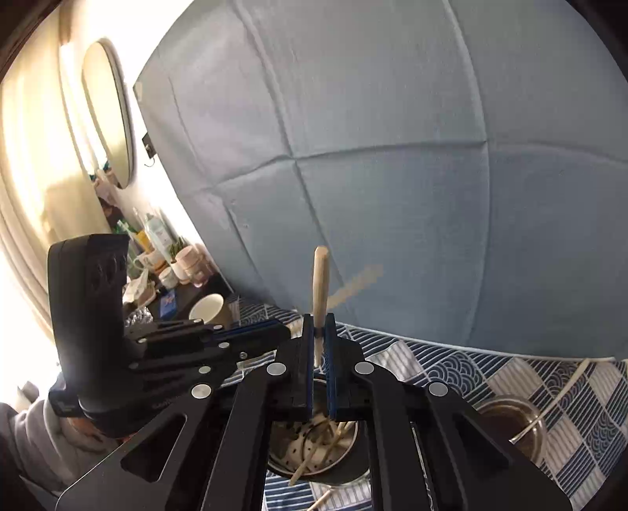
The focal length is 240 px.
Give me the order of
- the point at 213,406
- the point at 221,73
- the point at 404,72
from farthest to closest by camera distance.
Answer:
the point at 221,73 → the point at 404,72 → the point at 213,406

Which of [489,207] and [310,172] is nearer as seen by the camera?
[489,207]

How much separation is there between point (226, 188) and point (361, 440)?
1.288 feet

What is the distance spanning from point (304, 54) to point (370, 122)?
10.1 cm

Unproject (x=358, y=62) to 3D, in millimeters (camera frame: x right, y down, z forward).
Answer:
(40, -181, 162)

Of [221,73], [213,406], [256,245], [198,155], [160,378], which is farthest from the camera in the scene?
[256,245]

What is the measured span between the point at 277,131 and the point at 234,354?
24.3 cm

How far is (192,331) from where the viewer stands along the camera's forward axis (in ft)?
0.522

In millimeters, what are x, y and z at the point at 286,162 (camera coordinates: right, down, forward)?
(-34, -121, 280)

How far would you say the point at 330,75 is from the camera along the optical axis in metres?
0.182

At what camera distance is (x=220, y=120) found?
285 mm

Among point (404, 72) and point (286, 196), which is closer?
point (404, 72)

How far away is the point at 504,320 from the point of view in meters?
0.245

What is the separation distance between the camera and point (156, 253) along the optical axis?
69.8 cm

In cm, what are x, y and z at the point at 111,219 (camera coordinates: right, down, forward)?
(-94.8, -19.9, 82.4)

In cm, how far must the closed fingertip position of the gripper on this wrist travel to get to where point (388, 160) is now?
17.5

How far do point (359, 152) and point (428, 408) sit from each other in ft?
0.746

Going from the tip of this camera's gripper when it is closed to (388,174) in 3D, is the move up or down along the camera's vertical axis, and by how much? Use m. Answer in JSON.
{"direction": "up", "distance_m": 0.124}

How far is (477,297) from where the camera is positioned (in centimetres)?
25.1

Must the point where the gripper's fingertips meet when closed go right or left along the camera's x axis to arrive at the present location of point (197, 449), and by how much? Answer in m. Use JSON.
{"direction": "left", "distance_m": 0.032}

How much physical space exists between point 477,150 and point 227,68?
0.990ft

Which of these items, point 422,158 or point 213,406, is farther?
point 422,158

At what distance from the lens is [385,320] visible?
0.381 meters

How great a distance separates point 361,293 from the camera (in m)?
0.366

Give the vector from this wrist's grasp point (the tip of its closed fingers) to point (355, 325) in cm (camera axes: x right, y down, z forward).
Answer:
(7.7, 8.4, 31.3)

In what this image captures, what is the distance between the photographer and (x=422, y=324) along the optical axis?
1.111 feet

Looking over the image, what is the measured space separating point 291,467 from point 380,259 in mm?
307
